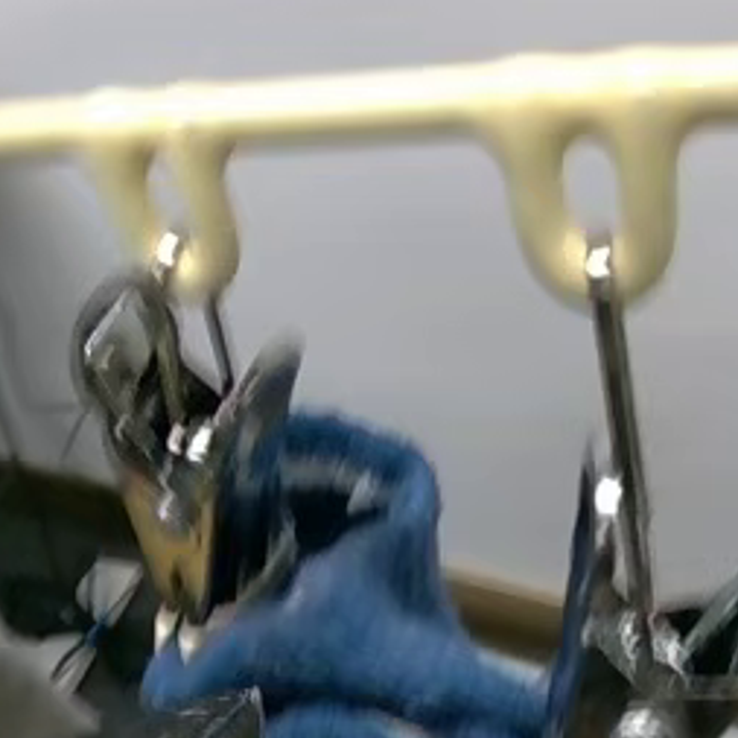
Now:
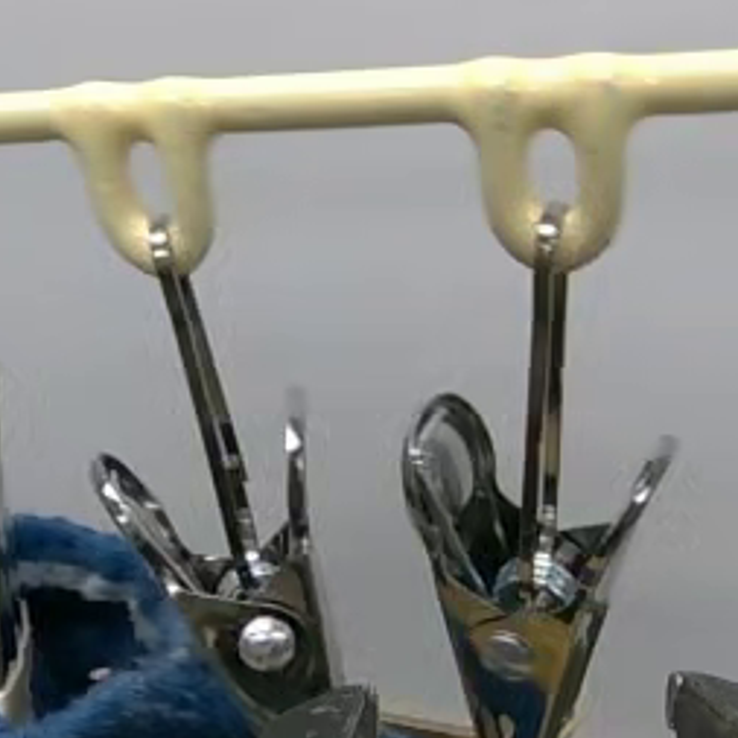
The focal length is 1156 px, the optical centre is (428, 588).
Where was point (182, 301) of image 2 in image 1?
moved
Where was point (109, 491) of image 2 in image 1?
moved
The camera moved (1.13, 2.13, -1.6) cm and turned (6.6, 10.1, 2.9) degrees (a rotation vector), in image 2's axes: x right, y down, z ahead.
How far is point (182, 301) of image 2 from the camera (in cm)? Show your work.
Match in image 1: it moved, so can't triangulate
Depth ~ 14.9 cm
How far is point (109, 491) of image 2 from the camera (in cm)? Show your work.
Match in image 1: it moved, so can't triangulate
Depth ~ 15.7 cm
